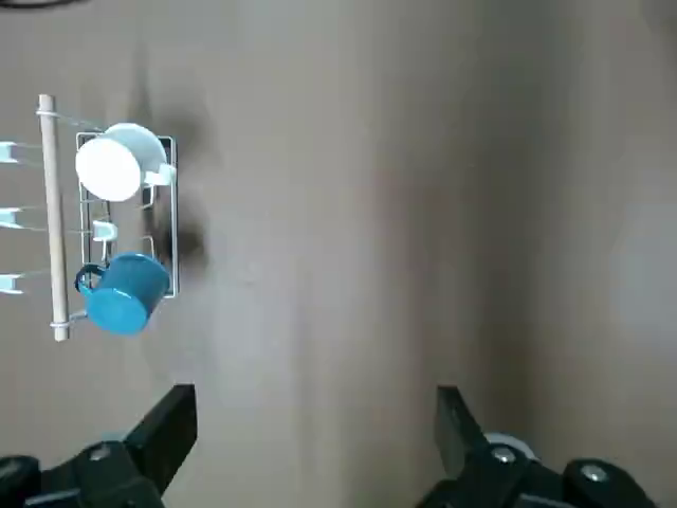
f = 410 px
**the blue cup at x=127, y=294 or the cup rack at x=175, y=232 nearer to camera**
The blue cup is closer.

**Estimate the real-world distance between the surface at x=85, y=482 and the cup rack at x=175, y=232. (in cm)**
54.4 centimetres

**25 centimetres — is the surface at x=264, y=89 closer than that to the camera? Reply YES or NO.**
NO.

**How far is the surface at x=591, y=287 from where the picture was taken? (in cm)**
It's 62.1 centimetres away.

